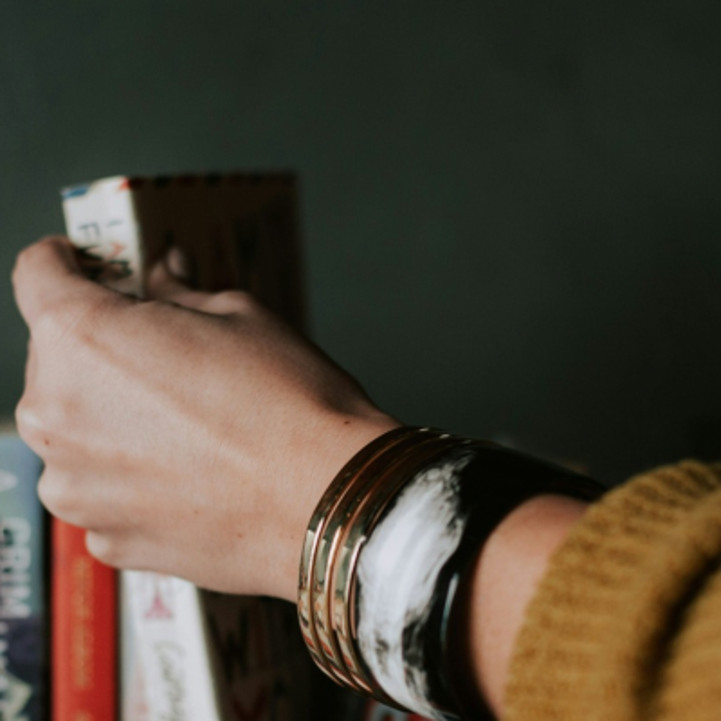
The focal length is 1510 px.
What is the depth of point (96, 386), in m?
0.438
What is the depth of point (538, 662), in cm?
33.4
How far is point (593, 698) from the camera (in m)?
0.323
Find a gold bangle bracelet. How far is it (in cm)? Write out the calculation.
Pixel: (348, 545)
Opposite edges: (318, 664), (395, 429)
Span in the image = √((395 - 318)² + (664 - 429)²) = 247 px
Physical span ≈ 6.3 cm
Depth = focal length × physical span / span in the image = 1510 × 6.3 / 247 = 38.5 cm
